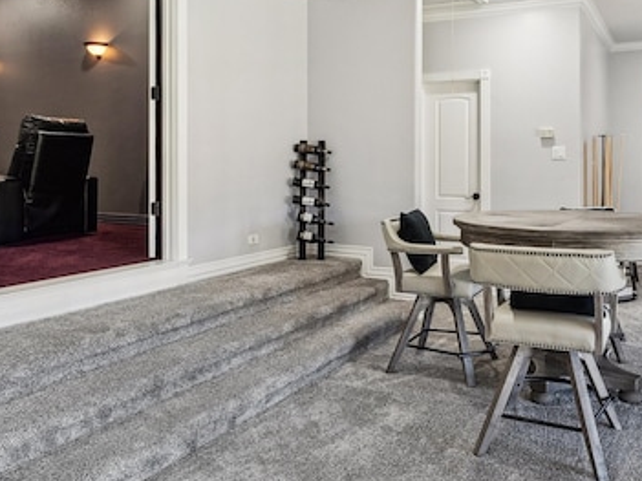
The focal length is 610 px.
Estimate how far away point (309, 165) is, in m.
5.188
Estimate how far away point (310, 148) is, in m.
5.189
